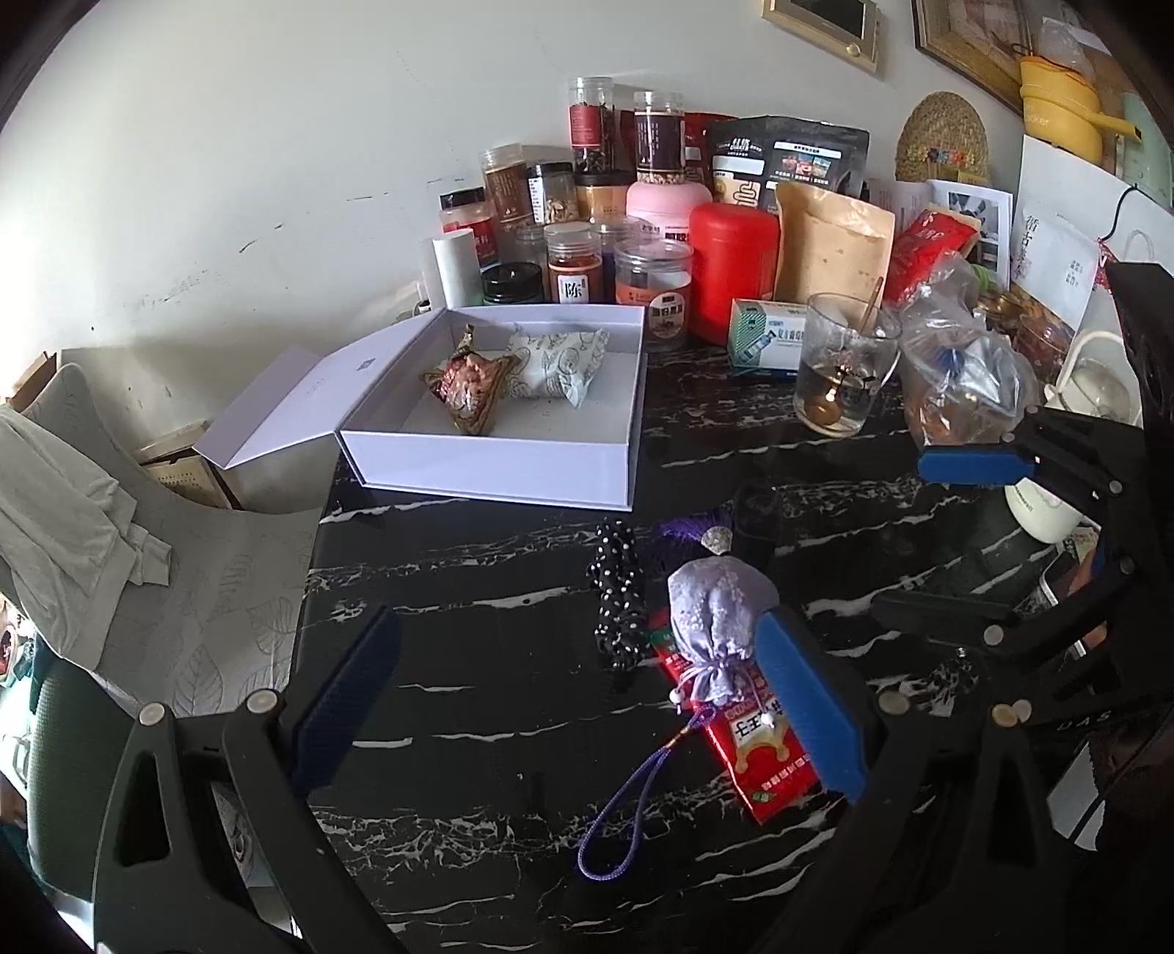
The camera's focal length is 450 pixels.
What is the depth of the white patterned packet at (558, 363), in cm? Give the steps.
True size: about 8.8 cm
Opposite edges: (513, 356), (597, 370)
Size in the image = sqrt((597 - 513)^2 + (370 - 356)^2) = 85 px
Depth = focal length * true size / size in the image = 450 * 8.8 / 85 = 46.6 cm
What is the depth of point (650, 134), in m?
0.464
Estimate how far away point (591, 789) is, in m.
0.216
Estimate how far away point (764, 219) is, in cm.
44.6
